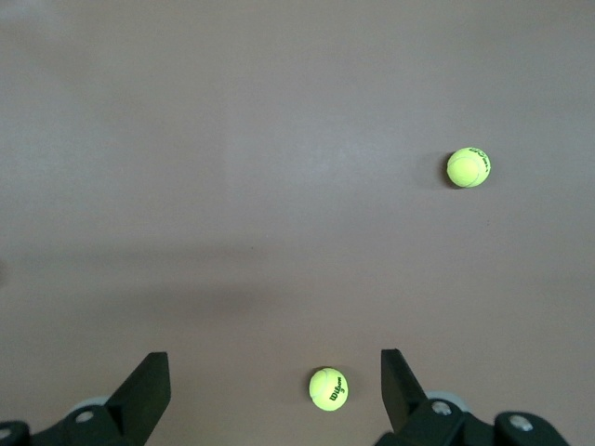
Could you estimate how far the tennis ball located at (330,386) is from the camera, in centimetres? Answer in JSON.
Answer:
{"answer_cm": 60.9}
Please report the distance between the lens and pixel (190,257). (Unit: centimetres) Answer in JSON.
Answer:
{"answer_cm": 63.3}
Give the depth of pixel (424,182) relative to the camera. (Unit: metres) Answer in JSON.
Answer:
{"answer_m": 0.637}
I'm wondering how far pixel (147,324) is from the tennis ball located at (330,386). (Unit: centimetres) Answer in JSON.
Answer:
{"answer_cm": 34.1}
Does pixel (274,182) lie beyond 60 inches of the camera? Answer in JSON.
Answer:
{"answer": false}
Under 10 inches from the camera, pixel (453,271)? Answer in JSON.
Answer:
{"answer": false}
